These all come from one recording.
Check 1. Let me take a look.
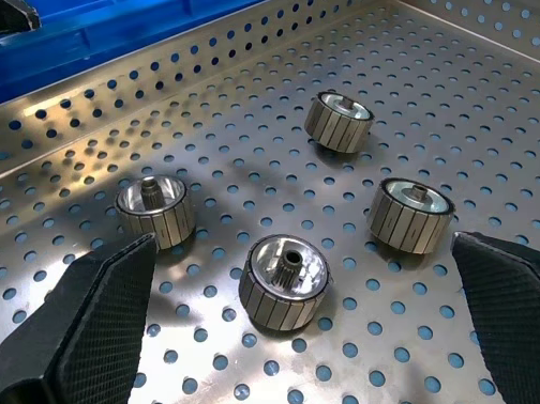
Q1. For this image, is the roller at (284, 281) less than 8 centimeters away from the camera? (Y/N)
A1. N.

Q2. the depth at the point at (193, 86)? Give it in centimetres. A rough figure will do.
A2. 30 centimeters.

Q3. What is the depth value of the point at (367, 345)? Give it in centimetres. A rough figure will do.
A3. 18 centimeters.

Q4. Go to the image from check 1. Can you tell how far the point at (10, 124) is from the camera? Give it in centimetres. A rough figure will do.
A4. 24 centimeters.

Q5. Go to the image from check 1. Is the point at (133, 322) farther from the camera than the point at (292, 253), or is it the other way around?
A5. The point at (292, 253).

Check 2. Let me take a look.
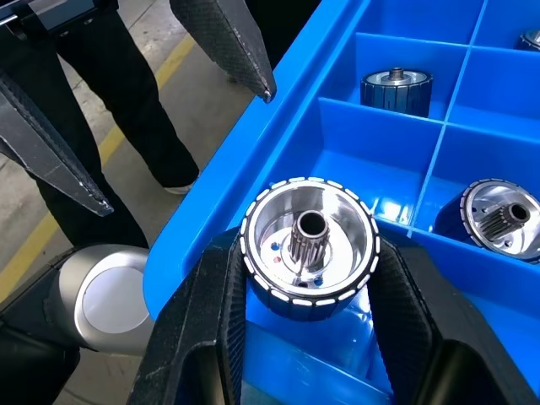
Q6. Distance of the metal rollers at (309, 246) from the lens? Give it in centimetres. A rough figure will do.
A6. 8 centimeters.

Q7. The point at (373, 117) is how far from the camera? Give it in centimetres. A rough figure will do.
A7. 15 centimeters.

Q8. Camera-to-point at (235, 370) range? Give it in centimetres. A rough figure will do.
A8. 7 centimeters.

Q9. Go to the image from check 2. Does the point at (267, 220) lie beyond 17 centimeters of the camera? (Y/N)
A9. N.

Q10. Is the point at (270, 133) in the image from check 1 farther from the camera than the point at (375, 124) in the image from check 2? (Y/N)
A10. Y.

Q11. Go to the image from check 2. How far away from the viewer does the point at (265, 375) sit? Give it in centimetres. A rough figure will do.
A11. 9 centimeters.

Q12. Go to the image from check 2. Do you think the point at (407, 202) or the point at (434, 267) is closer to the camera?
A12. The point at (434, 267).

